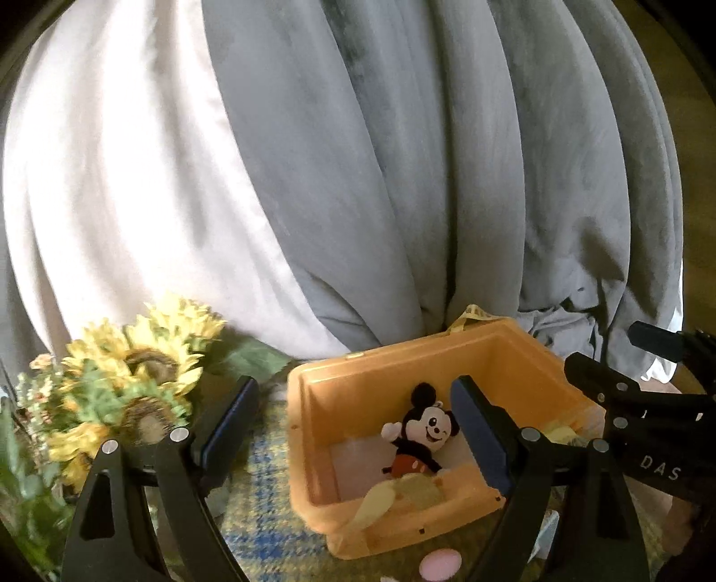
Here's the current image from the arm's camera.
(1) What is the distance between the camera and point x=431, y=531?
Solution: 20.6 cm
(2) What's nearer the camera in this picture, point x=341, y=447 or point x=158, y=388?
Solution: Point x=158, y=388
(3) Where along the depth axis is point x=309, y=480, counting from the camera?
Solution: 17.6 cm
